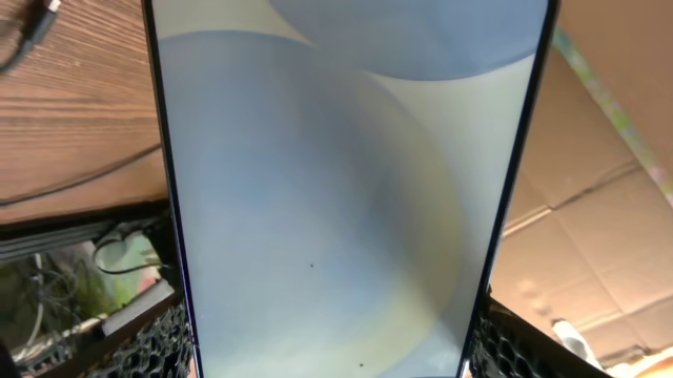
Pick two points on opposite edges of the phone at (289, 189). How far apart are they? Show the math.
Physical size ≈ 7.5 cm
Edges: (170, 189), (511, 189)
Apparent size = 511 - 170 = 341 px
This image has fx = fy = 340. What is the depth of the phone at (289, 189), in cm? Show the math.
Depth = focal length * physical size / apparent size = 340 * 7.5 / 341 = 7.5 cm
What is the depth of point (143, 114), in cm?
31.8
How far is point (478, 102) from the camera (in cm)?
6.9
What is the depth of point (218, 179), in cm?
7.5
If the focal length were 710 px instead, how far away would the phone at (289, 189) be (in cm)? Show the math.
Depth = focal length * physical size / apparent size = 710 * 7.5 / 341 = 15.6 cm
